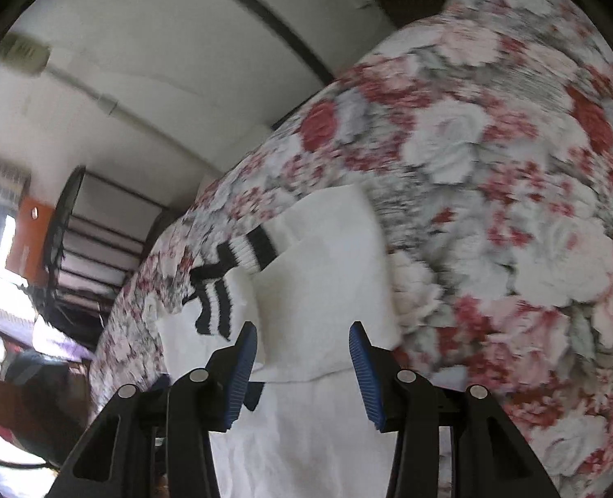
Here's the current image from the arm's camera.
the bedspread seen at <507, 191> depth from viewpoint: 0.15 m
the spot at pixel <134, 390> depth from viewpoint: 0.06 m
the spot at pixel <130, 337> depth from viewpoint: 0.47 m
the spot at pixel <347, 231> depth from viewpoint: 0.23 m
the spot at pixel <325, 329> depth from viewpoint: 0.22 m
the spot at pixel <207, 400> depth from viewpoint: 0.07 m
